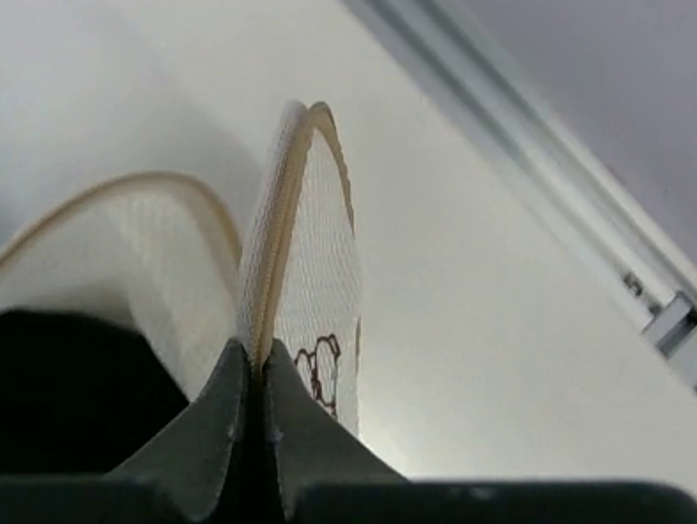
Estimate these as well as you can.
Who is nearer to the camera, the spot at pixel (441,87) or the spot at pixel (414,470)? spot at pixel (414,470)
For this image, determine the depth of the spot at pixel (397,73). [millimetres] 371
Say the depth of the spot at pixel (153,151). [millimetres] 336
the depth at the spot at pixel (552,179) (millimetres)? 398
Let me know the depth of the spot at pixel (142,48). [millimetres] 347
